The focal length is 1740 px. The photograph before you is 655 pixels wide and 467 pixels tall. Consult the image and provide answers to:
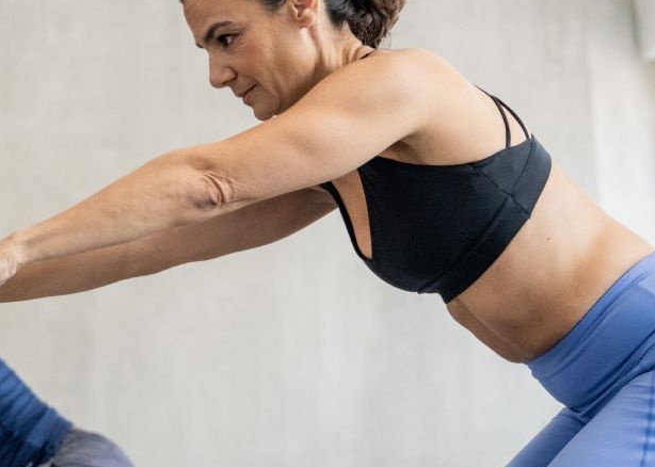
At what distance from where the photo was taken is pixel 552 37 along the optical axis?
5.48 metres

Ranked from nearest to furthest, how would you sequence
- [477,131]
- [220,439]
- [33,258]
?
[33,258]
[477,131]
[220,439]

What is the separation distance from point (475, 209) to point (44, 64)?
338 centimetres

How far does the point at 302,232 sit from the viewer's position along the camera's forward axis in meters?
5.21

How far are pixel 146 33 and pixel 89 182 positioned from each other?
505 mm

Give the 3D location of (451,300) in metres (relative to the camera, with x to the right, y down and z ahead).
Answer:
(0.15, 0.08, 2.09)

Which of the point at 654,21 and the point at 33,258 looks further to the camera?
the point at 654,21

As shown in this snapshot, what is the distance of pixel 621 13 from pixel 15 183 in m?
2.02

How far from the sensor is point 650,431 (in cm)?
197

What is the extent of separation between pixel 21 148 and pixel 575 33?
1782 millimetres

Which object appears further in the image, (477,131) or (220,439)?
(220,439)

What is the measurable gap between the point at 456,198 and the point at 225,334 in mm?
3181

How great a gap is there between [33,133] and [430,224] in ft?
10.8

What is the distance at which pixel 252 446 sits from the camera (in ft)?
16.5

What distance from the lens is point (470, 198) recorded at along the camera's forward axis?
6.37 feet

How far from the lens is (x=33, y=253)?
148 centimetres

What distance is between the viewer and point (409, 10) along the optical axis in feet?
17.8

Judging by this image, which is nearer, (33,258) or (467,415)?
(33,258)

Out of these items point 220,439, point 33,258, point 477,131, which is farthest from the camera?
point 220,439

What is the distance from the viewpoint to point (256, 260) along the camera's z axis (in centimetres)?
516

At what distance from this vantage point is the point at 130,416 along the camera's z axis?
4981mm

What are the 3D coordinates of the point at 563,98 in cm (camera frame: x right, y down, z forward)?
(74, -42, 544)

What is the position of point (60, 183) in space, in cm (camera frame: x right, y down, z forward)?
(-78, -14, 505)
